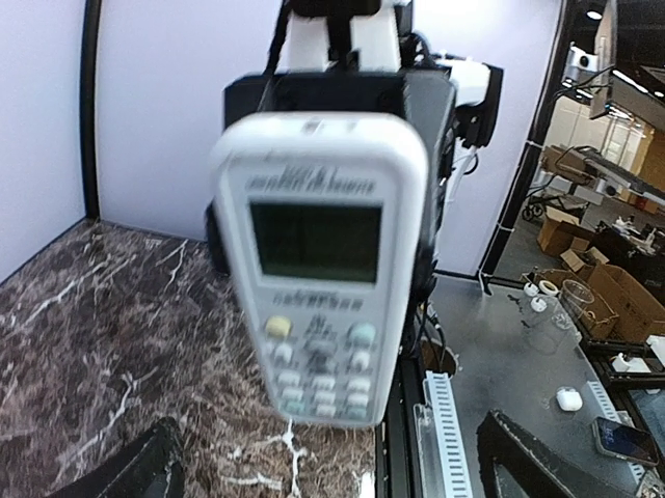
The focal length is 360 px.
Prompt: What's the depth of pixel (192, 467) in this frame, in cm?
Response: 33.5cm.

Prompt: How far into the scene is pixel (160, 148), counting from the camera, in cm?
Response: 74.4cm.

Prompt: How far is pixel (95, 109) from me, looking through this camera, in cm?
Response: 70.2cm.

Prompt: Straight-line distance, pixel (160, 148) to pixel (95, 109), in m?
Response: 0.217m.

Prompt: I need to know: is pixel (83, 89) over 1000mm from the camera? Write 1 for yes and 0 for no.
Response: 0

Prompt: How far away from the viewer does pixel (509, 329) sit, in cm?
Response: 66.5cm.

